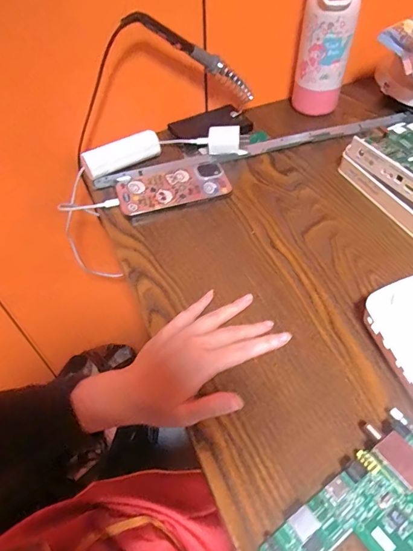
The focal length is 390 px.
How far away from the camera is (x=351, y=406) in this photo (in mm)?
330

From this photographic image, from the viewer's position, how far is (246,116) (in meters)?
0.606

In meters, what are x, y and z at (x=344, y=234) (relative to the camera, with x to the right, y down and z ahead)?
(0.160, -0.047, 0.447)

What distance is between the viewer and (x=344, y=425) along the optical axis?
0.320 m

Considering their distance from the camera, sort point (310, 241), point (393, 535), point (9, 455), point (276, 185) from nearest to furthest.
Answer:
1. point (393, 535)
2. point (9, 455)
3. point (310, 241)
4. point (276, 185)

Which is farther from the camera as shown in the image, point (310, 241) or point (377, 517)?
point (310, 241)

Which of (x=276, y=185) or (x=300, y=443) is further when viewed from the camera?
(x=276, y=185)

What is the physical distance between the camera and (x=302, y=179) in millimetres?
511

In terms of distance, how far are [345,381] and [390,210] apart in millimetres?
223

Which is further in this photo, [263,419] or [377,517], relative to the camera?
[263,419]

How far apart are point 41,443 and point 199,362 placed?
6.92 inches

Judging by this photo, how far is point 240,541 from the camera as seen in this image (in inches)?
10.76

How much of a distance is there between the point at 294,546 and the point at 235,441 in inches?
3.13

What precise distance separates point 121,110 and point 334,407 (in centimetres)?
47.2

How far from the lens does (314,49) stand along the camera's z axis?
1.710 feet

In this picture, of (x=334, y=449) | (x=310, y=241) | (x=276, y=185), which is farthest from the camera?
(x=276, y=185)

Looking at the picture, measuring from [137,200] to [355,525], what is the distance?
38.9 cm

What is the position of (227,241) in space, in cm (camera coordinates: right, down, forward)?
(2.4, -3.8, 44.2)

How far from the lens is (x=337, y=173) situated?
1.685ft

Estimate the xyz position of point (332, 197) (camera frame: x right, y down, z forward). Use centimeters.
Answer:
(15.9, -9.8, 48.7)

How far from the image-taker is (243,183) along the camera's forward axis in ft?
1.660

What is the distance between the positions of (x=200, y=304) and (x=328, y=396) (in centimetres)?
14.3

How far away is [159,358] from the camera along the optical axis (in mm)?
331
